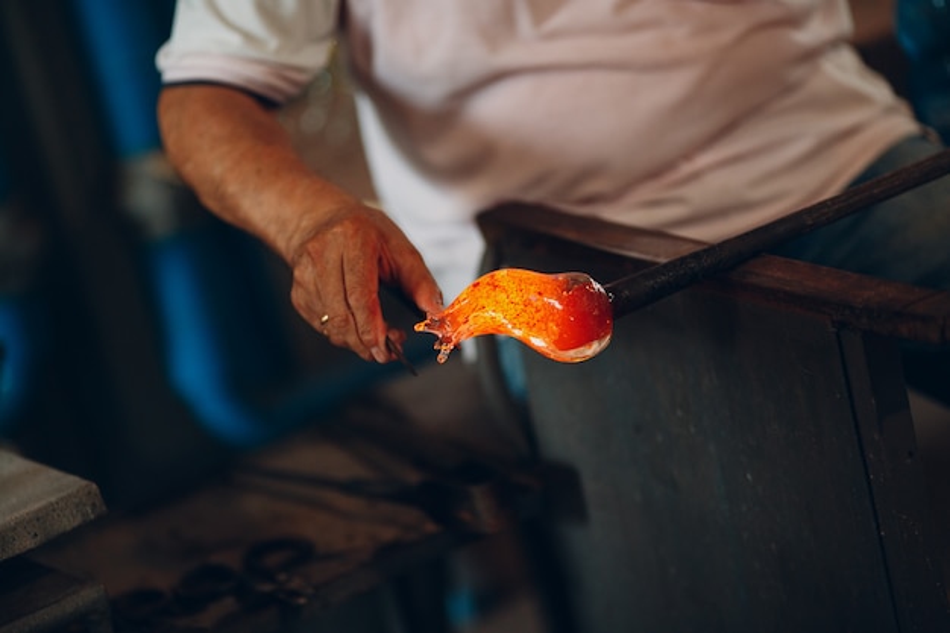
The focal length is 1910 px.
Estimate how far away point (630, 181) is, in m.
1.750
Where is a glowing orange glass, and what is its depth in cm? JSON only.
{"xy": [528, 313], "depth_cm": 136.1}
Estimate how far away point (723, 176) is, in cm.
175.3
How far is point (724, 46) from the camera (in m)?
1.732
